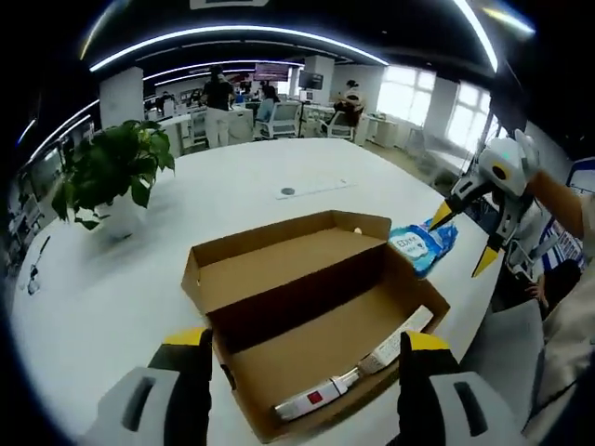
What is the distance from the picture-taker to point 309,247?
0.334 metres

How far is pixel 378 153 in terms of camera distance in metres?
3.434

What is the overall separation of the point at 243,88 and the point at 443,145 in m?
5.558

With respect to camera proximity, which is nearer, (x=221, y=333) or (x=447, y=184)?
(x=221, y=333)

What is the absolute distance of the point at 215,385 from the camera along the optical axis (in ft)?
0.626

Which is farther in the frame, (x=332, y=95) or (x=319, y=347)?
(x=332, y=95)

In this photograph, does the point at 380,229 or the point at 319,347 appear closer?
the point at 319,347

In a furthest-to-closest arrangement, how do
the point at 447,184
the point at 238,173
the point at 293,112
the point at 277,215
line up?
1. the point at 293,112
2. the point at 447,184
3. the point at 238,173
4. the point at 277,215

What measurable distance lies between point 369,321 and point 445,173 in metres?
2.497

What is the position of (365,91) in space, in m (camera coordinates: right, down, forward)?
(1.596, -4.072, 3.959)

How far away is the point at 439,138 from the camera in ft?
10.142

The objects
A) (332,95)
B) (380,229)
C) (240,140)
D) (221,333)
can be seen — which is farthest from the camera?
(332,95)

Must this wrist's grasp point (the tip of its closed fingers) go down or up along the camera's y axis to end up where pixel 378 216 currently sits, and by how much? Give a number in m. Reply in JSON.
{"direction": "up", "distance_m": 0.095}

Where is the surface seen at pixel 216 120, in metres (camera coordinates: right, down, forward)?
(-1.197, -1.609, 2.018)

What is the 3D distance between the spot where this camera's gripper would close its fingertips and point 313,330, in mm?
168

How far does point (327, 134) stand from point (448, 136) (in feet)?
9.125

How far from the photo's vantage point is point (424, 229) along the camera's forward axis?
43.8cm

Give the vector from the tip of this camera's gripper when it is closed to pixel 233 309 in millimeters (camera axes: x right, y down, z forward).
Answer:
(-80, 27, 79)

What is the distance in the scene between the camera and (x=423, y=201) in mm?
653

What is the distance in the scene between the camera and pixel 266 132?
2.419 m

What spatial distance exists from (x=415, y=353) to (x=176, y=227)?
505 mm

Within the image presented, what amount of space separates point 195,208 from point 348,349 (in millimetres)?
483

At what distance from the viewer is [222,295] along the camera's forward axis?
216mm

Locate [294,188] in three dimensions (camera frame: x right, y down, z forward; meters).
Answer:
(-0.038, -0.164, 0.579)

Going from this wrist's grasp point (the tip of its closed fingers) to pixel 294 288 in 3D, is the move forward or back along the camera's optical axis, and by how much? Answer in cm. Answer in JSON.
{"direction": "forward", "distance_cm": 11.6}

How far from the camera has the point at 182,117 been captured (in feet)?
7.301

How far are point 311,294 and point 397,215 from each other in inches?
16.22
